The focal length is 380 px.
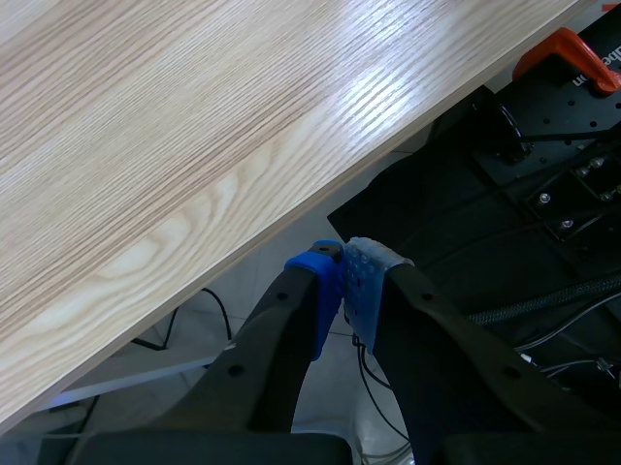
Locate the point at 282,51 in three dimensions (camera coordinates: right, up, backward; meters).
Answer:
(-0.016, 0.098, -0.197)

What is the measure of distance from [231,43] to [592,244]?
1.144 feet

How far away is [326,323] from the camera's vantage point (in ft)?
0.373

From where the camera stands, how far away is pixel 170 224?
191 millimetres

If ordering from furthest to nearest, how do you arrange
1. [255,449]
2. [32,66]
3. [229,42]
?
[32,66] > [229,42] > [255,449]

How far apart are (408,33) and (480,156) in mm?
235

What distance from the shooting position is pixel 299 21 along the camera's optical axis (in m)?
0.199

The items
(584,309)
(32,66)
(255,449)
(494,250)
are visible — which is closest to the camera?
(255,449)

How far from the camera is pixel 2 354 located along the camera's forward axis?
195 millimetres

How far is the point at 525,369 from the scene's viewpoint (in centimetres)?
6.6

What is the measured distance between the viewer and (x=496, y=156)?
38.3 centimetres

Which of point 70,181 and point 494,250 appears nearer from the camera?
point 70,181

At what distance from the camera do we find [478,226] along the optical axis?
1.219 feet

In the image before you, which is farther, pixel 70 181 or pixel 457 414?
pixel 70 181

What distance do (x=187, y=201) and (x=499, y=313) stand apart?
289mm

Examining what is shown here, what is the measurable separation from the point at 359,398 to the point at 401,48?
79.2cm

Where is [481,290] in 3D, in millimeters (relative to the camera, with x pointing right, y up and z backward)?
(158, -47, -358)

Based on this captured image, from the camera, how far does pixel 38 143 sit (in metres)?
0.216

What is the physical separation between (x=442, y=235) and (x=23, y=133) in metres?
0.342

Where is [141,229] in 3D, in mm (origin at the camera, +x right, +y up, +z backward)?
(-88, 6, -193)

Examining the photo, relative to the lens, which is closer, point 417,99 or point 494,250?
point 417,99

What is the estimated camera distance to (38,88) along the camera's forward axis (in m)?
0.223

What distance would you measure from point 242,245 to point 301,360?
0.319ft
